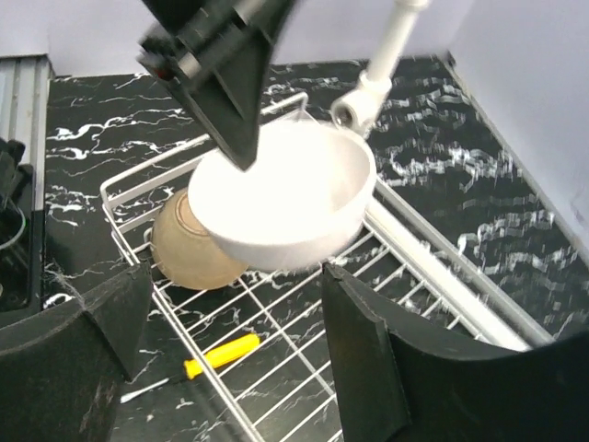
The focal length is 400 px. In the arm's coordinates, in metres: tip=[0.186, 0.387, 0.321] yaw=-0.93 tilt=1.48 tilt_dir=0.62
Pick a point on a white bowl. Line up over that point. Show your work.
White bowl: pixel (279, 212)
Where the gripper would land: (205, 413)
Offset right in the picture ≈ 0.037 m
Offset up in the picture ≈ 0.090 m
Picture right, in the arm's axes = (cos(yaw), sin(yaw)) = (cos(-0.93), sin(-0.93)) = (0.598, -0.802)
Picture up, in the arm's axes = (-sin(yaw), cos(yaw)) = (0.802, 0.598)
Move = offset right * picture right + offset up * picture up = 0.037 * (0.598, -0.802) + 0.090 * (0.802, 0.598) = (0.094, 0.024) m
Target = tip + move = (0.186, 0.387) + (0.094, 0.024) = (0.280, 0.411) m
Length of the move = sqrt(0.094^2 + 0.024^2) = 0.097 m
Lined up to begin with (within 0.02 m)? 0.097 >= 0.02, so no
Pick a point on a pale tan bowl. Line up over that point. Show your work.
Pale tan bowl: pixel (192, 262)
Where the gripper would land: (205, 413)
Offset right in the picture ≈ -0.022 m
Offset up in the picture ≈ 0.118 m
Picture right, in the arm's axes = (cos(yaw), sin(yaw)) = (cos(-0.93), sin(-0.93)) = (0.598, -0.802)
Picture up, in the arm's axes = (-sin(yaw), cos(yaw)) = (0.802, 0.598)
Move = offset right * picture right + offset up * picture up = -0.022 * (0.598, -0.802) + 0.118 * (0.802, 0.598) = (0.081, 0.088) m
Target = tip + move = (0.186, 0.387) + (0.081, 0.088) = (0.267, 0.475) m
Length of the move = sqrt(0.081^2 + 0.088^2) = 0.120 m
Lined up to begin with (within 0.02 m)? 0.120 >= 0.02, so no
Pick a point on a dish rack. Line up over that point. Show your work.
Dish rack: pixel (398, 261)
Where the gripper would land: (205, 413)
Offset right in the picture ≈ 0.237 m
Offset up in the picture ≈ 0.177 m
Picture right, in the arm's axes = (cos(yaw), sin(yaw)) = (cos(-0.93), sin(-0.93)) = (0.598, -0.802)
Picture up, in the arm's axes = (-sin(yaw), cos(yaw)) = (0.802, 0.598)
Move = offset right * picture right + offset up * picture up = 0.237 * (0.598, -0.802) + 0.177 * (0.802, 0.598) = (0.284, -0.084) m
Target = tip + move = (0.186, 0.387) + (0.284, -0.084) = (0.470, 0.303) m
Length of the move = sqrt(0.284^2 + (-0.084)^2) = 0.296 m
Lined up to begin with (within 0.02 m)? 0.296 >= 0.02, so no
